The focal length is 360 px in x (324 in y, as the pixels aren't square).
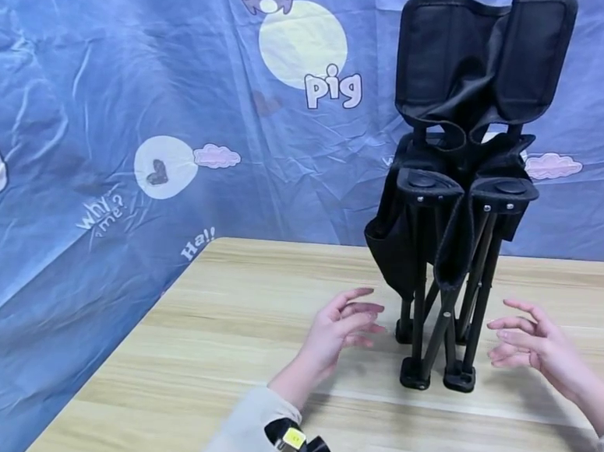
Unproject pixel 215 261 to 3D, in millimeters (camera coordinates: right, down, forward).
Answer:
(-175, 80, 794)

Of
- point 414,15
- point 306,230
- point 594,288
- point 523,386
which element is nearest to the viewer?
point 414,15

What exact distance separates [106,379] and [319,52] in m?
0.633

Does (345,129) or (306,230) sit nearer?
(345,129)

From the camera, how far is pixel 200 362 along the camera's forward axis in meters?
0.595

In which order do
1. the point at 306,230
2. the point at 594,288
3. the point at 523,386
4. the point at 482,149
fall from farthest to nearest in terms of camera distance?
the point at 306,230 → the point at 594,288 → the point at 523,386 → the point at 482,149

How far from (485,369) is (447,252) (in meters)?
0.309

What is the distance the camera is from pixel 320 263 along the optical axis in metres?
0.747

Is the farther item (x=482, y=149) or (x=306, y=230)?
(x=306, y=230)

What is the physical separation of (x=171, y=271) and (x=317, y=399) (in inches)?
16.90

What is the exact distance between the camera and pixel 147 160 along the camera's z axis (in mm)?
676

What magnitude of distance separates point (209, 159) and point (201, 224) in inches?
6.87

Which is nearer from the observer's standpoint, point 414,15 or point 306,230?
point 414,15

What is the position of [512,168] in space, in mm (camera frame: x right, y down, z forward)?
(207, -63, 328)

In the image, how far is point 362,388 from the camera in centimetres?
51.5

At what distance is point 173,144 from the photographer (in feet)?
2.316

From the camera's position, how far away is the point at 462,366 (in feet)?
1.625

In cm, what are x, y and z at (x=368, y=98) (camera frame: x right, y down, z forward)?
(11.3, -24.2, 59.3)

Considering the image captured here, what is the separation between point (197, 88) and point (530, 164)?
0.593 m

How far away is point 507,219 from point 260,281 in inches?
19.70

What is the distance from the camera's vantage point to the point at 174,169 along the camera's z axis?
72.7 cm

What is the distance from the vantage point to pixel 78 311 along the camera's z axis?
596mm

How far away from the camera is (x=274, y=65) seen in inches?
22.82
